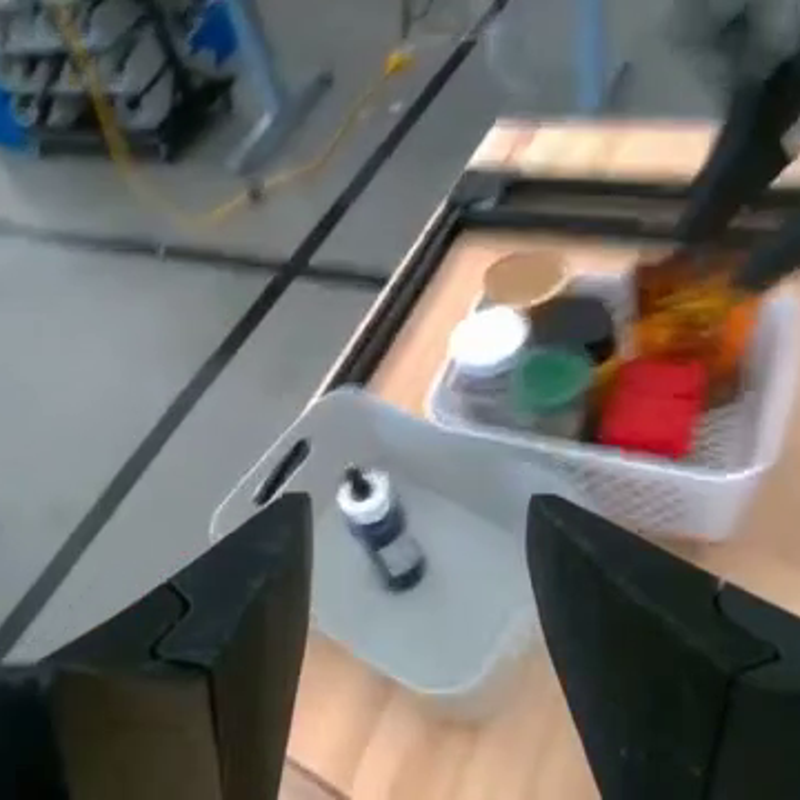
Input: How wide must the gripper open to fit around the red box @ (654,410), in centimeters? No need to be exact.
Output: 5 cm
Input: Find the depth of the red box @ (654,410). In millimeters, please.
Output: 402 mm
